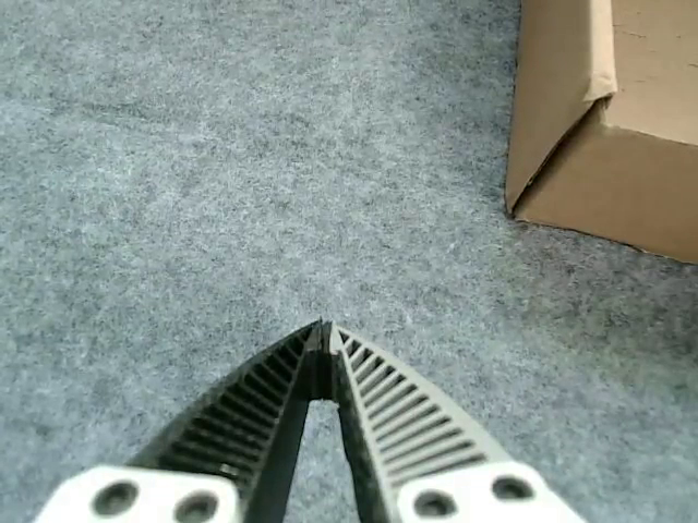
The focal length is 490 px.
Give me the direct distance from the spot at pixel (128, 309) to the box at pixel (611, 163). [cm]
Around 15.2cm.

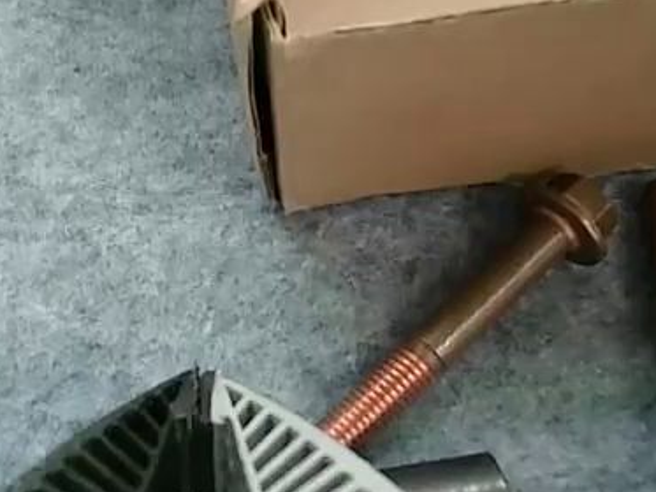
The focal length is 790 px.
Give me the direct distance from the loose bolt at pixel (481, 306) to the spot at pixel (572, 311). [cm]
Around 2.0cm.

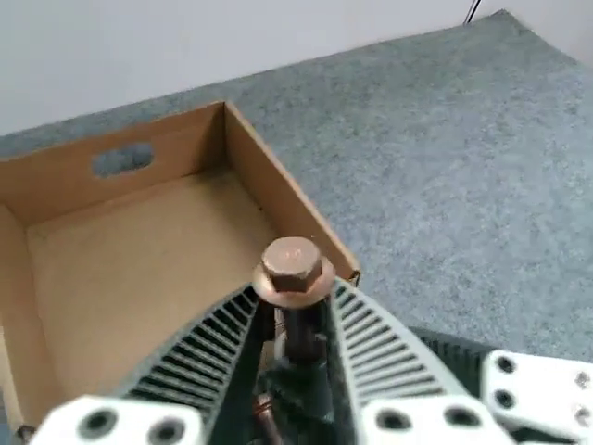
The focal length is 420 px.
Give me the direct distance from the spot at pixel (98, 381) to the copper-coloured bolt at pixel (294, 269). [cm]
Around 20.7cm.

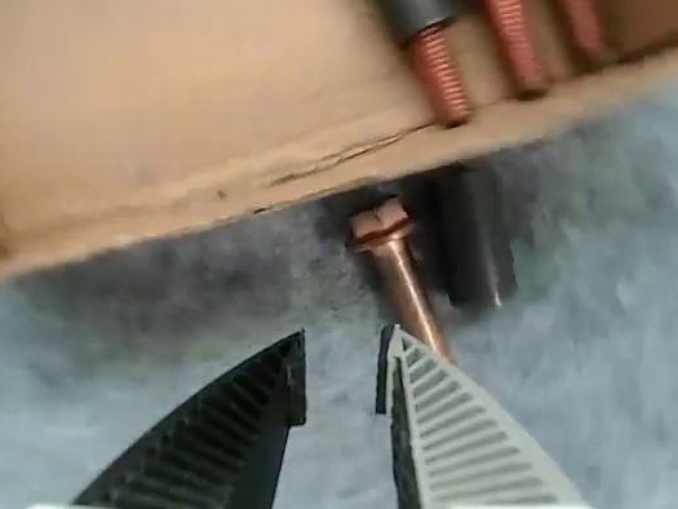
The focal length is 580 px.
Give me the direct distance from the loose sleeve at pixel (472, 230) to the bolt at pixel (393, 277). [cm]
Around 2.3cm.

